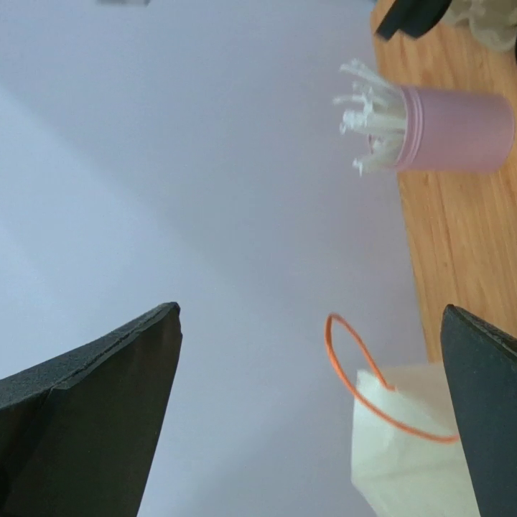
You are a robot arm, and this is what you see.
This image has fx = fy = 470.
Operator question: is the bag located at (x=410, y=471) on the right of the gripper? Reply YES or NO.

YES

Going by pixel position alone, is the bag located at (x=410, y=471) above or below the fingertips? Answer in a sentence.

In the image, the bag located at (x=410, y=471) is below the fingertips.

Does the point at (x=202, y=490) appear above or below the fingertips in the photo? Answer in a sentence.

The point at (x=202, y=490) appears below the fingertips in the photo.

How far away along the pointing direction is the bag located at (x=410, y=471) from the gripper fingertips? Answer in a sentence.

Looking down the gripper's axis, the fingertips are behind the bag located at (x=410, y=471) by 5.1cm.

